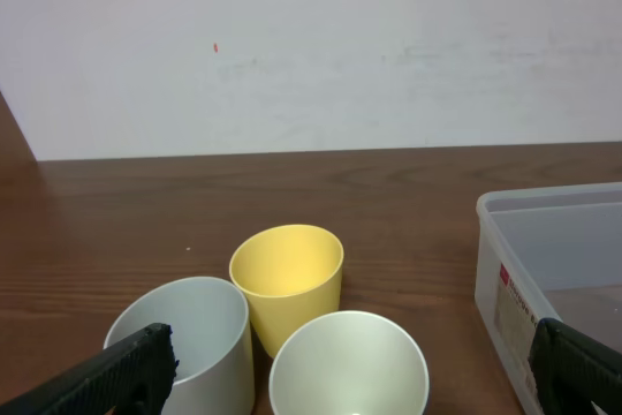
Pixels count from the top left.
The approach-axis offset between the TCP and the container located at 593,254 is 7.4 inches.
The container located at 593,254 lies to the gripper's right.
